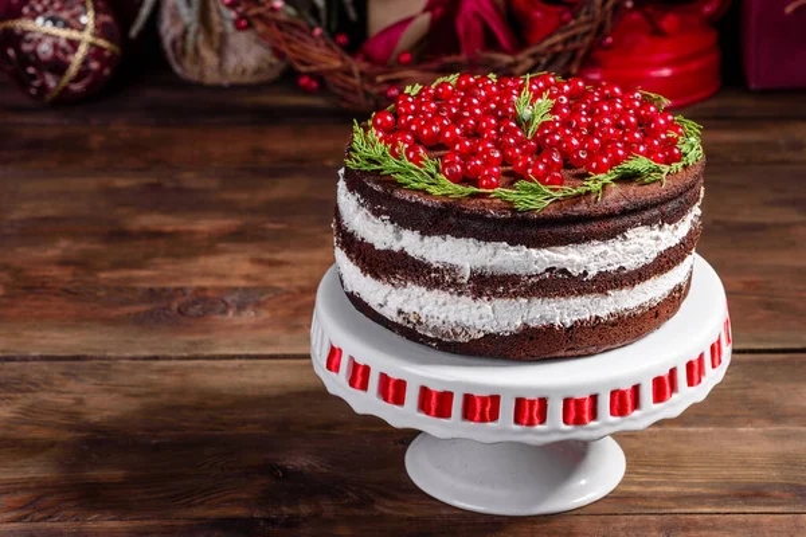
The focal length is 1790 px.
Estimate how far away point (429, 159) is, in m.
0.887
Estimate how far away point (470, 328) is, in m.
0.882
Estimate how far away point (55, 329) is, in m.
1.171
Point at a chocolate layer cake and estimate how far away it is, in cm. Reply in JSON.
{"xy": [519, 236], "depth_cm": 85.6}
